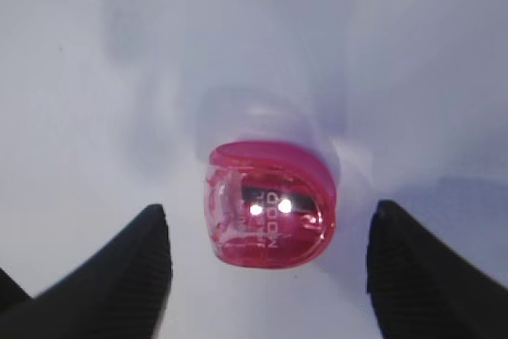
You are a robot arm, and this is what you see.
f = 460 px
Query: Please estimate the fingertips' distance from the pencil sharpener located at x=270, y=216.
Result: 17 millimetres.
